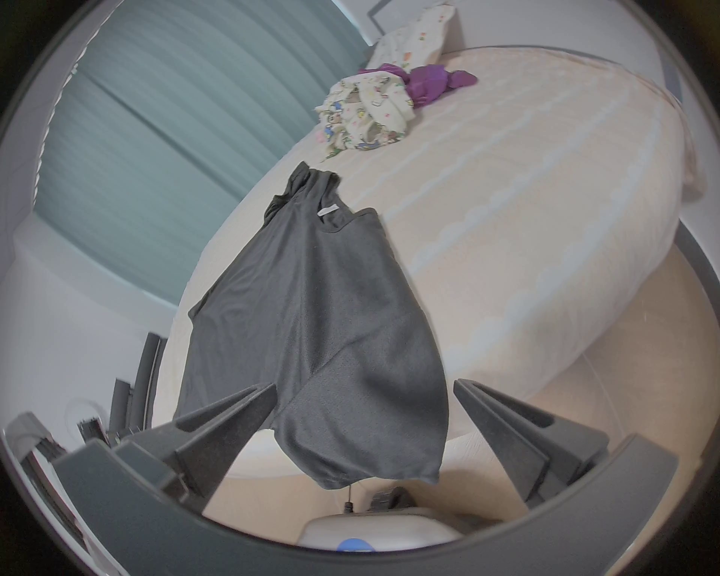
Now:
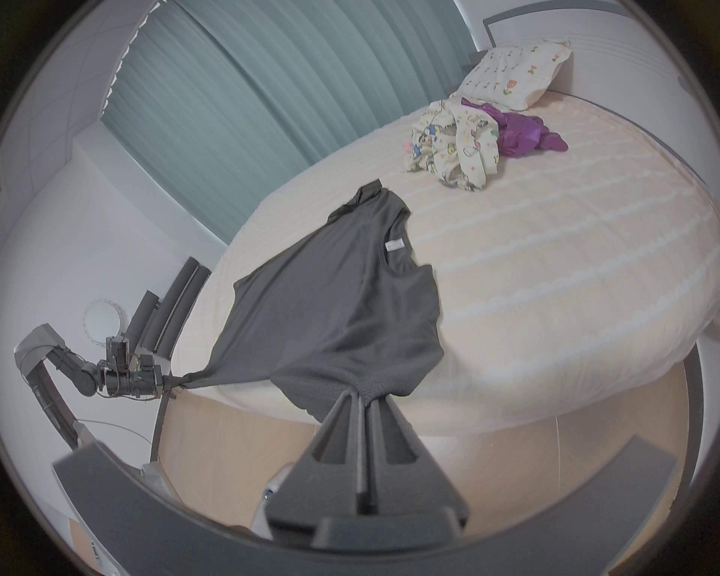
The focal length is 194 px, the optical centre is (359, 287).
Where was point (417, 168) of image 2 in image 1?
[336, 150]
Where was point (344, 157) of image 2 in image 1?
[268, 178]
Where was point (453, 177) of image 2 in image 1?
[372, 137]
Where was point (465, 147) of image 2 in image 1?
[372, 100]
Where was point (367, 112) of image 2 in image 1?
[281, 133]
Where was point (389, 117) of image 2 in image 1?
[304, 132]
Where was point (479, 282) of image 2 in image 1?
[440, 206]
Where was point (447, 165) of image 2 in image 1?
[361, 127]
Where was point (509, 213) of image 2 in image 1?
[442, 139]
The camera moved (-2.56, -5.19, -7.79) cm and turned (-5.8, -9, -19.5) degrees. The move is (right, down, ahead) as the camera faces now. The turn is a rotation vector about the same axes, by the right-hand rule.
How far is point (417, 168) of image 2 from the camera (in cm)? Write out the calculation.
Same point in image 1: (336, 150)
Lens distortion: too large to triangulate
Depth ≈ 44.8 cm
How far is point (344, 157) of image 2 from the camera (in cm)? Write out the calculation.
Same point in image 1: (268, 178)
Lens distortion: too large to triangulate
Depth ≈ 92.4 cm
